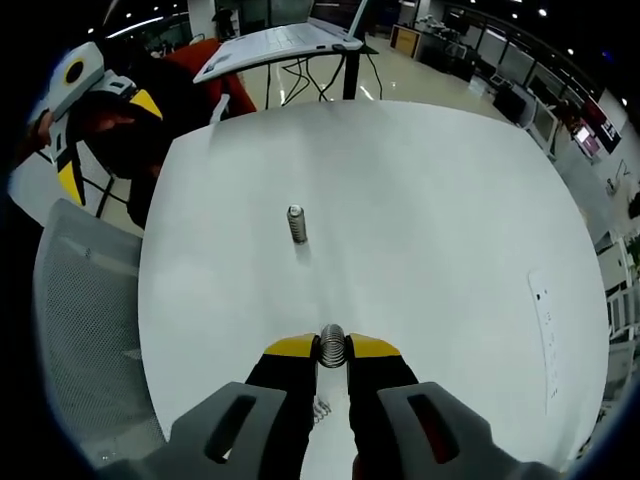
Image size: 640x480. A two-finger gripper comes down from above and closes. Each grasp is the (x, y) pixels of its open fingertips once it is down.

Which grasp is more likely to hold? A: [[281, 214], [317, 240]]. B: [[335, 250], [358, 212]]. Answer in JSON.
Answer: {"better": "A", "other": "misses"}

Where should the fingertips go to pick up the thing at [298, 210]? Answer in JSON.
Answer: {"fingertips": [[277, 223], [319, 233]]}

